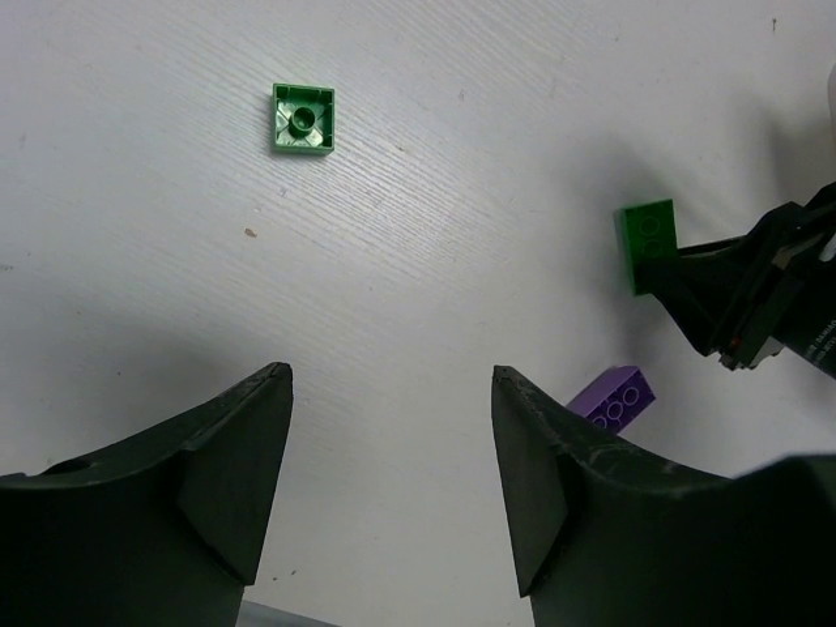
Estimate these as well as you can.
finger-to-green lego seen at (303, 110) gap:
0.184 meters
the purple brick seen at (619, 395) left-right relation to gripper:
right
axial distance tip to the purple brick seen at (619, 395):
0.106 meters
